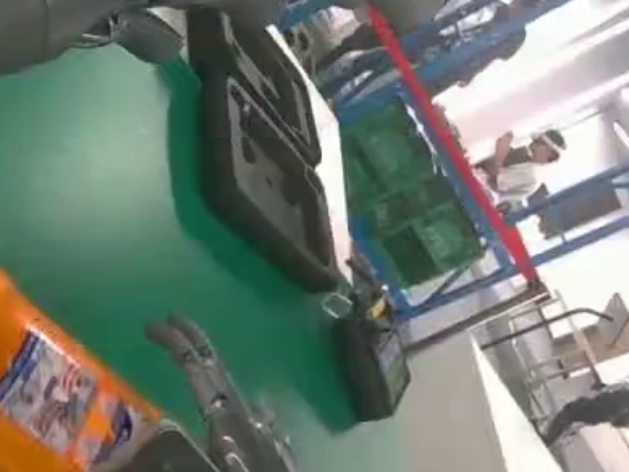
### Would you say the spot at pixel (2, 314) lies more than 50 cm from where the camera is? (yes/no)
No.

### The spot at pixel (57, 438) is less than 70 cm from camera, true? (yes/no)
Yes.

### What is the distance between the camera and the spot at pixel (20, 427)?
It's about 31.8 cm away.

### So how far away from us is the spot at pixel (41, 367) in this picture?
The camera is 33.6 cm from the spot at pixel (41, 367).

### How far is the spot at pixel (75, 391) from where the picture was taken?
34.9 cm from the camera.

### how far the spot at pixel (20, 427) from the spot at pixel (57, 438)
roughly 2.0 cm

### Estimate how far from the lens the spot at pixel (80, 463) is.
It's about 33.7 cm away.

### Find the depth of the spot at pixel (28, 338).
Looks like 33.4 cm.

